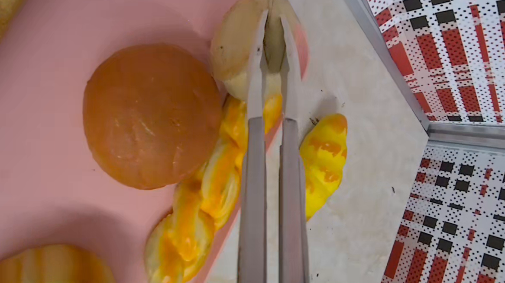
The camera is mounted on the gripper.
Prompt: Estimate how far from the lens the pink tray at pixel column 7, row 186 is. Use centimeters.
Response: Approximately 17.3 cm

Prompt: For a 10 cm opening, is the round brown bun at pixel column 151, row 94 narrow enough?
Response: Yes

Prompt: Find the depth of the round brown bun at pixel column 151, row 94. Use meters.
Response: Approximately 0.175 m

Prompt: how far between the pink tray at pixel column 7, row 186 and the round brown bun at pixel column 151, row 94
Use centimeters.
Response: Approximately 10.0 cm

